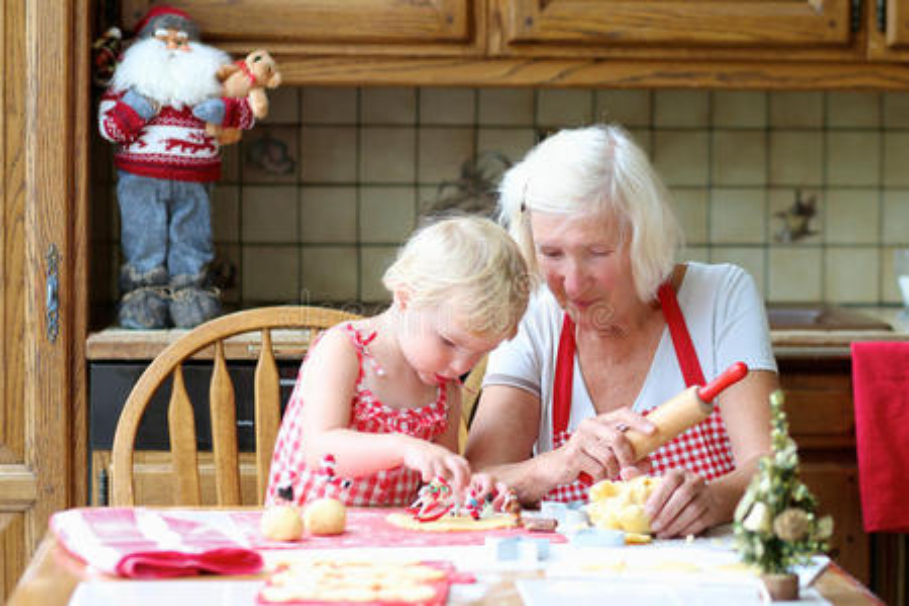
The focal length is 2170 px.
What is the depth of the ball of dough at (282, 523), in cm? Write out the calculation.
Edge pixels: (260, 524), (304, 524)
Real size ~ 5.3 cm
Size in the image = 304 - 260 = 44 px
Distance from the camera = focal length * real size / size in the image = 2170 * 5.3 / 44 = 261.4 cm
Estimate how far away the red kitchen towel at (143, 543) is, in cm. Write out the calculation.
Edge pixels: (58, 543), (247, 544)
Real size ~ 21.8 cm
Size in the image = sqrt((247 - 58)**2 + (544 - 543)**2) = 189 px
Distance from the camera = focal length * real size / size in the image = 2170 * 21.8 / 189 = 250.3 cm
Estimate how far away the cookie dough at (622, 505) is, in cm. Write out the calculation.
Edge pixels: (588, 494), (652, 494)
Real size ~ 7.9 cm
Size in the image = 652 - 588 = 64 px
Distance from the camera = focal length * real size / size in the image = 2170 * 7.9 / 64 = 267.9 cm
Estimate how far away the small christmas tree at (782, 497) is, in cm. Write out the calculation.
Edge pixels: (776, 391), (790, 600)
Real size ~ 20.4 cm
Size in the image = sqrt((790 - 776)**2 + (600 - 391)**2) = 209 px
Distance from the camera = focal length * real size / size in the image = 2170 * 20.4 / 209 = 211.8 cm
